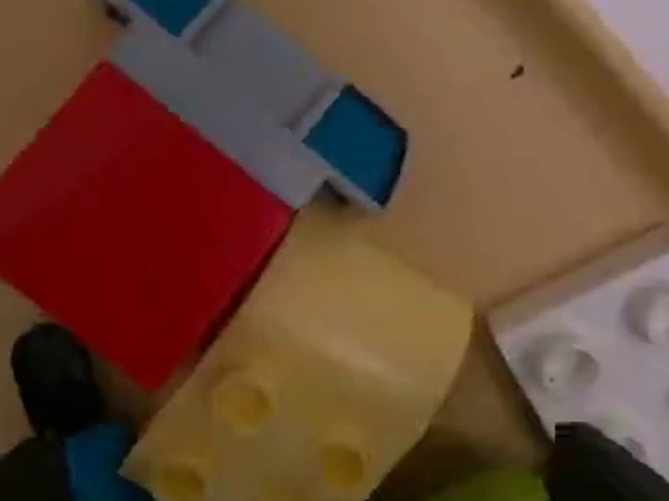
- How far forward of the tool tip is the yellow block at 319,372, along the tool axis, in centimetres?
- Still 1.3 centimetres.
